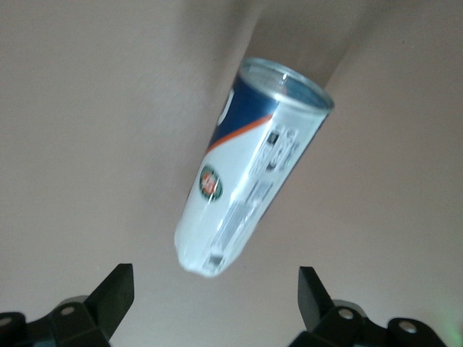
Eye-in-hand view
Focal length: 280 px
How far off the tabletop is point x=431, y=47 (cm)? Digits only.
0.0
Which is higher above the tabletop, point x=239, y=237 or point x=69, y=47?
point x=239, y=237
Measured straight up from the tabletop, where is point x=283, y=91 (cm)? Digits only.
6.5
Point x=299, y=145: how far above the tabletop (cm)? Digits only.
6.8
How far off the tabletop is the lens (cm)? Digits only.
24.0
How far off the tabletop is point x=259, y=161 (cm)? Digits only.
7.3
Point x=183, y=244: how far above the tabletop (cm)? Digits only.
6.1
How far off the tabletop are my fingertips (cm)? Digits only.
14.5
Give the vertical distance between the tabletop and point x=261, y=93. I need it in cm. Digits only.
6.6
